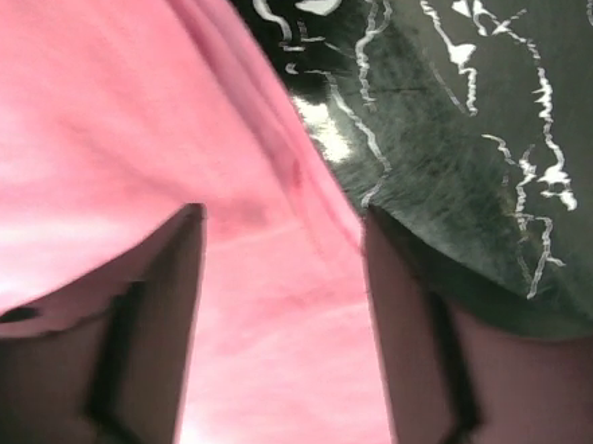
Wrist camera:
(1) To get my fingers lined up with the pink cloth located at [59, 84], which way and how far do I move sideways?
Solution: left by 2.7 inches
(2) What's the along-axis gap between the gripper tips and the pink cloth?
Solution: about 1.5 inches
